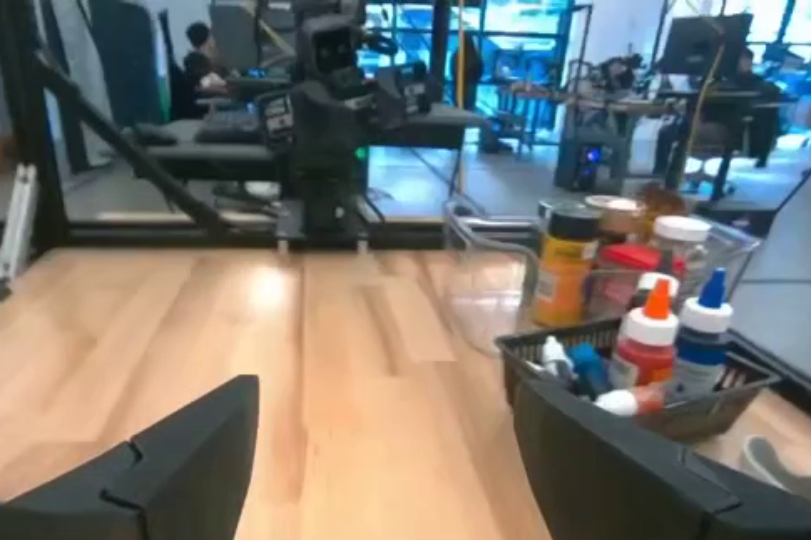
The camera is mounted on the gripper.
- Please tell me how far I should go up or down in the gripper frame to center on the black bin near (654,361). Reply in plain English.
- It's 9.5 centimetres down in the gripper's frame.
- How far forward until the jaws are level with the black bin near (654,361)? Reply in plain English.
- That'd be 20.4 centimetres.
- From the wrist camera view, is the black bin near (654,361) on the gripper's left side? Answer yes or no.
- No
